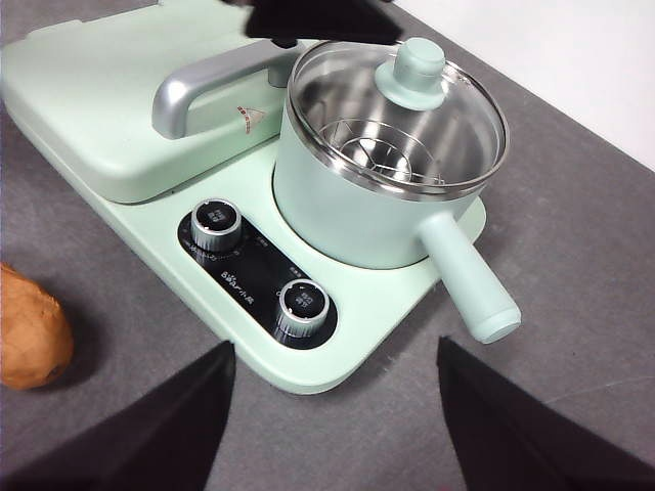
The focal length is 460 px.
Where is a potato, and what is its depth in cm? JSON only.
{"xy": [37, 337], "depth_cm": 27.4}
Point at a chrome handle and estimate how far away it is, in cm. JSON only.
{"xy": [203, 76], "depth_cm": 31.9}
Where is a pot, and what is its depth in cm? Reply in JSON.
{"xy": [394, 138], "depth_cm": 37.7}
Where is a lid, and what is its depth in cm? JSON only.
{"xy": [351, 101], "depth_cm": 36.3}
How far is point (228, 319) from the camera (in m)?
0.296
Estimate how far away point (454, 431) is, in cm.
10.8
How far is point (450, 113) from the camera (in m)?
0.352
